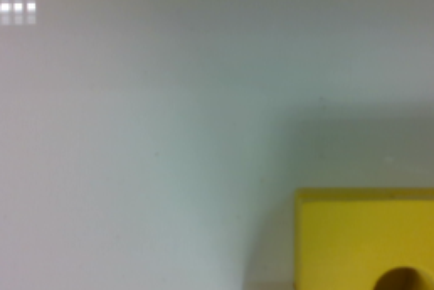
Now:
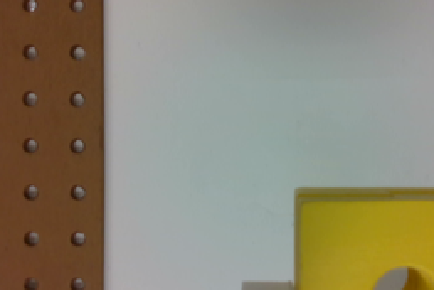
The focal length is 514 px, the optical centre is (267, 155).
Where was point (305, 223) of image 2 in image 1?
moved
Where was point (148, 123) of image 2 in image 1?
[31, 107]
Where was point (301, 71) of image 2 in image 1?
[323, 5]
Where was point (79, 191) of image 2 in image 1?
out of view
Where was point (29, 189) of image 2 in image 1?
out of view
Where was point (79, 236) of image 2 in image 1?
out of view
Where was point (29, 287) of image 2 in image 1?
out of view
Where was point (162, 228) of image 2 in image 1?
out of view
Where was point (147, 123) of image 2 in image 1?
[28, 107]
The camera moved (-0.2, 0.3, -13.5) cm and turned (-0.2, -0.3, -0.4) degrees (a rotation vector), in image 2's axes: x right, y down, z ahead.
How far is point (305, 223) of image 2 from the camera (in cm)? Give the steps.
Same point in image 1: it moved, so can't triangulate
Depth ≈ 11.8 cm
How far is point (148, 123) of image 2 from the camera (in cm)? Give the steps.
Same point in image 1: (31, 107)
Lens distortion: small
Without the rotation = (31, 107) rotated by (0.2, 0.3, 0.4) degrees = (35, 104)
Disparity in x = 35 - 148 = -113 px
Pixels from centre = 35 - 267 = -232 px
Depth = (focal length * move right - pixels from centre * move ahead) / disparity = (514 * (-0.2) - (-232) * (-13.5)) / (-113) = (-102.8 - 3132) / (-113) = -3234.8 / (-113) = 28.6 cm
